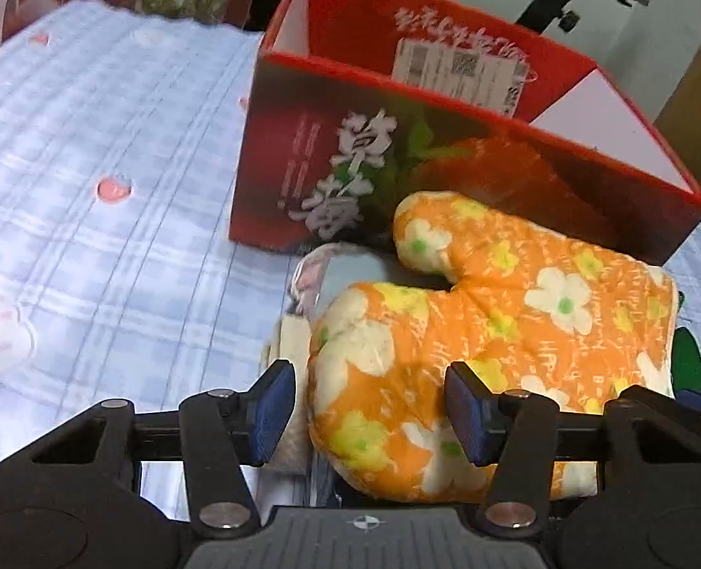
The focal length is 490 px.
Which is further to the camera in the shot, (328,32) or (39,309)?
(328,32)

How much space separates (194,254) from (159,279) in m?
0.03

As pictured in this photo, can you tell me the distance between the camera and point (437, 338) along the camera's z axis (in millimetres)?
165

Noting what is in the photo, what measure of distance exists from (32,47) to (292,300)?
39.1cm

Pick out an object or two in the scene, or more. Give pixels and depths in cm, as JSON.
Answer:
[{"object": "checked tablecloth", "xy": [53, 207], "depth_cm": 26.7}, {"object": "red box", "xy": [443, 123], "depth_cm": 22.5}, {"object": "orange oven mitt", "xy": [508, 311], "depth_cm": 19.5}]

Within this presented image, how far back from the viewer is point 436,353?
0.525 feet

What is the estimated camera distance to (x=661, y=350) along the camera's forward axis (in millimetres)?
226

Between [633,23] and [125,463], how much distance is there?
54.78 inches

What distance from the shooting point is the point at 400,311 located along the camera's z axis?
0.539ft

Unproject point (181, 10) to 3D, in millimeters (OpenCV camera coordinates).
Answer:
(-308, -486, 733)

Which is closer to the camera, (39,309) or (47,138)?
(39,309)

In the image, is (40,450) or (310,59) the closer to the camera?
(40,450)

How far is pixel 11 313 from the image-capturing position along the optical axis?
0.21 meters

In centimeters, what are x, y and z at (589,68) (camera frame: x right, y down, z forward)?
(23.7, -21.2, 40.6)

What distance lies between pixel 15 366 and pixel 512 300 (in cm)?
23.9

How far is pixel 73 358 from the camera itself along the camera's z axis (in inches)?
8.42

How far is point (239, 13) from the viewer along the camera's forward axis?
2.988 feet

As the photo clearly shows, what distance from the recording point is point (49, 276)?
237mm
